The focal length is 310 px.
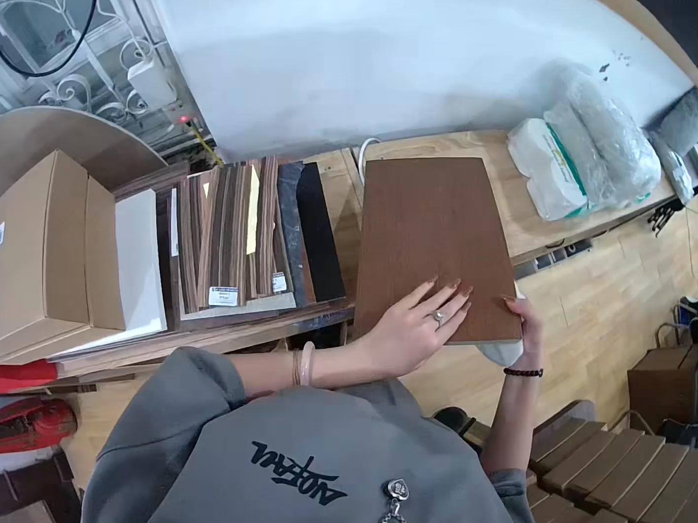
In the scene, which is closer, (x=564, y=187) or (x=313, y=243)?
(x=313, y=243)

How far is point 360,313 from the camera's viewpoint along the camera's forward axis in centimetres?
40.0

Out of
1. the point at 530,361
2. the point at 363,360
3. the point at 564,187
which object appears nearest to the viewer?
the point at 363,360

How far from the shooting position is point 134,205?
0.342 meters

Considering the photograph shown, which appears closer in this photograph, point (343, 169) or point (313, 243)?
point (313, 243)

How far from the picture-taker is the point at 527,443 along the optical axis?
1.058 ft

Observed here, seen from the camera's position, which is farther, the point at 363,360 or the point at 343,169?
the point at 343,169

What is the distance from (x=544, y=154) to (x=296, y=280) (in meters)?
0.558

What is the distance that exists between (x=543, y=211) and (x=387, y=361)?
50.9 cm

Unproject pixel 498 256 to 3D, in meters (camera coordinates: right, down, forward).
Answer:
(0.212, -0.009, 0.396)

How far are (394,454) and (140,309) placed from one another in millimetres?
337

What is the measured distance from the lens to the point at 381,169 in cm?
52.2

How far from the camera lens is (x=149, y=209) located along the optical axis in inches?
13.69

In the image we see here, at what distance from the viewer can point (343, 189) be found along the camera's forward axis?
557 mm

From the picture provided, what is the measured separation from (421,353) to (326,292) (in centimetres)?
16.9

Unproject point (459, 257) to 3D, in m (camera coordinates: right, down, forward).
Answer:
(0.154, -0.006, 0.404)

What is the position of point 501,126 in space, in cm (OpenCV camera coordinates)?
(36.0, -32.1, 60.1)

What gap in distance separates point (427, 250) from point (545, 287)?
162.4cm

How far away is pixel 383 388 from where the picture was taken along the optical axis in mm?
363

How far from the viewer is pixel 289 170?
0.407m

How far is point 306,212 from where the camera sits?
1.491 ft

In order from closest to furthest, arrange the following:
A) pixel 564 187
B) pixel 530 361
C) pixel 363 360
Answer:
pixel 363 360 → pixel 530 361 → pixel 564 187

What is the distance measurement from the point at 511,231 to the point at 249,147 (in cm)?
54.4
